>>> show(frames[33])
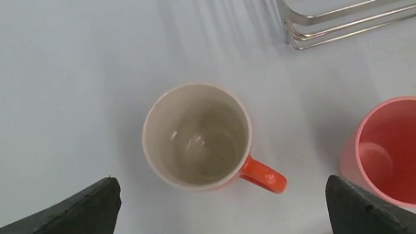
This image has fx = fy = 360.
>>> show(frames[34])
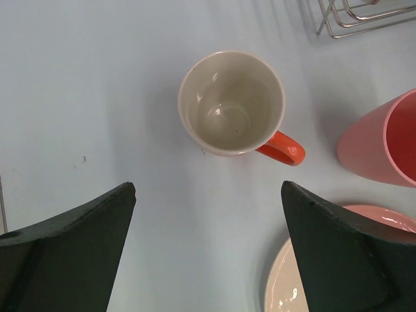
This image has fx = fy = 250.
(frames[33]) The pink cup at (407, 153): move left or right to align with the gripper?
Left.
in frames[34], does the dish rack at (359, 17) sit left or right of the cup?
Right.
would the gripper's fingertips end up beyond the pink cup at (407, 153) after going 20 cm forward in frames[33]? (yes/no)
Yes.
